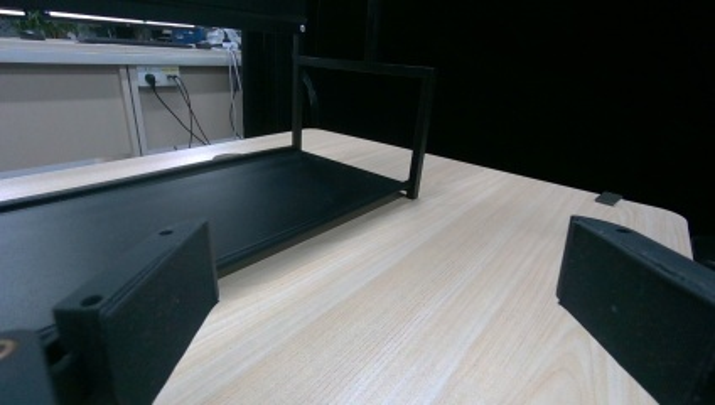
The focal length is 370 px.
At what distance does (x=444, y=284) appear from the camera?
270 mm

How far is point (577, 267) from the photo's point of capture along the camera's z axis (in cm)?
8.9

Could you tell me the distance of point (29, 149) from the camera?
1.260 metres

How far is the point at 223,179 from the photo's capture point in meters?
0.413

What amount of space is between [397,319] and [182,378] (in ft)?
0.403

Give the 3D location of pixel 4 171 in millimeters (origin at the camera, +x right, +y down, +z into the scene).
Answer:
(-1181, -107, 1217)

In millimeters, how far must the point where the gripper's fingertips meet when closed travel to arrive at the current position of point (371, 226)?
237

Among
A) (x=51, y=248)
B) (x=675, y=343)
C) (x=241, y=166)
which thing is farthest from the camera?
(x=241, y=166)

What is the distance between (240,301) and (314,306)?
47 mm

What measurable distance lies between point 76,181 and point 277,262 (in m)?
0.286

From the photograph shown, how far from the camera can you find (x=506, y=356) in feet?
0.680

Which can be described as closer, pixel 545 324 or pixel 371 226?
pixel 545 324

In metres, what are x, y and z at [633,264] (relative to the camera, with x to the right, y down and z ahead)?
(0.056, 0.012, 0.073)

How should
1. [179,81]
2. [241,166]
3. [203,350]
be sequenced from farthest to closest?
[179,81] > [241,166] > [203,350]

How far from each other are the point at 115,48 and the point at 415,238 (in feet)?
5.620

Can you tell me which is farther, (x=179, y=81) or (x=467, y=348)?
(x=179, y=81)

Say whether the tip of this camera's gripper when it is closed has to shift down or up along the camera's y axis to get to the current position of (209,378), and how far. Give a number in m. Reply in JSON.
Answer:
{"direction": "down", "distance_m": 0.079}

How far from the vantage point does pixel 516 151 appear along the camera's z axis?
1.076 meters

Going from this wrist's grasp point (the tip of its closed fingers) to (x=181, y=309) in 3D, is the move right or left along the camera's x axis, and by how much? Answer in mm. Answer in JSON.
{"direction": "left", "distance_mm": 47}

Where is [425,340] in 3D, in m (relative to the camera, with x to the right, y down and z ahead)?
(0.040, 0.081, 0.216)

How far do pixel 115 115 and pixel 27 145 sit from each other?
1.025 feet

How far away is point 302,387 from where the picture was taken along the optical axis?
18.0 cm

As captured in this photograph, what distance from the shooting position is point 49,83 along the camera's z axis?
4.184 feet

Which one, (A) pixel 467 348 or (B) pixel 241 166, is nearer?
(A) pixel 467 348

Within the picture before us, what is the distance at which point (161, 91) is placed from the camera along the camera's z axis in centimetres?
158.9

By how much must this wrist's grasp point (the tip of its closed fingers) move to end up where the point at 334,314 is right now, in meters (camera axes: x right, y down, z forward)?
(-0.024, 0.063, 0.117)

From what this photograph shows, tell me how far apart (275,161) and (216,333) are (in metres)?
0.310
